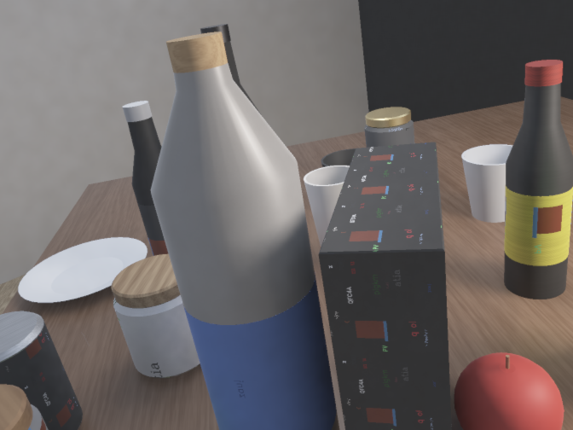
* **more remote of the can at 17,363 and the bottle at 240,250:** The can
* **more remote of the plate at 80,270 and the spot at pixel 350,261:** The plate at 80,270
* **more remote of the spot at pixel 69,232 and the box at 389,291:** The spot at pixel 69,232
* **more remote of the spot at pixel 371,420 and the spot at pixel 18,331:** The spot at pixel 18,331
